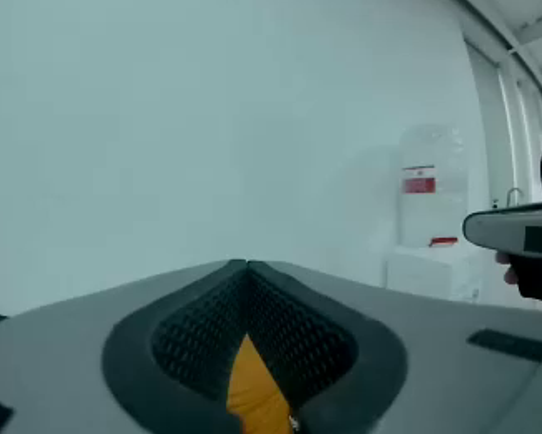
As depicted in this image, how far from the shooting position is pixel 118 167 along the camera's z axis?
23.20 inches

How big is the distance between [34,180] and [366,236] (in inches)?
43.33

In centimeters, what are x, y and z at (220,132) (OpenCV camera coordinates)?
(-14.8, -24.5, 69.4)

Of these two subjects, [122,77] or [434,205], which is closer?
[122,77]

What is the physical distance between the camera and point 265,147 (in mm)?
761

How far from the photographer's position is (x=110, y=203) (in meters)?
0.59

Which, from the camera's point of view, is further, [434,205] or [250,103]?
[434,205]

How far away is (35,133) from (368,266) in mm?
1189

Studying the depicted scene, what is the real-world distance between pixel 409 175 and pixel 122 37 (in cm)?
108.8

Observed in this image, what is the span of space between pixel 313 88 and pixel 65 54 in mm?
823

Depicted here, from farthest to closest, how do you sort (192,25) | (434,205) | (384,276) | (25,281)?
(384,276), (434,205), (192,25), (25,281)

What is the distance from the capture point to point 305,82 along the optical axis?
2.615 ft

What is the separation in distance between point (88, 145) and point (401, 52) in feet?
4.63

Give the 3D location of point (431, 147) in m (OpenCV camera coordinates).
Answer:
(0.593, -0.220, 0.829)

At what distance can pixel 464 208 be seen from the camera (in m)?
0.82

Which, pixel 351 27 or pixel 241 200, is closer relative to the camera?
pixel 241 200

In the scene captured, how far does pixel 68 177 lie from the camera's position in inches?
21.13

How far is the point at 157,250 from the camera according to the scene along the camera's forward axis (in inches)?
26.19

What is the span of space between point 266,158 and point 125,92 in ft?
1.54

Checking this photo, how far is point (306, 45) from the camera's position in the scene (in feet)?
2.57

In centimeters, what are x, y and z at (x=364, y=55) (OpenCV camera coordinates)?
(43.4, -67.1, 91.4)

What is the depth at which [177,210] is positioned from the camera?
67.4 cm

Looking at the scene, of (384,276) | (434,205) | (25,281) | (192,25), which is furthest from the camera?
(384,276)
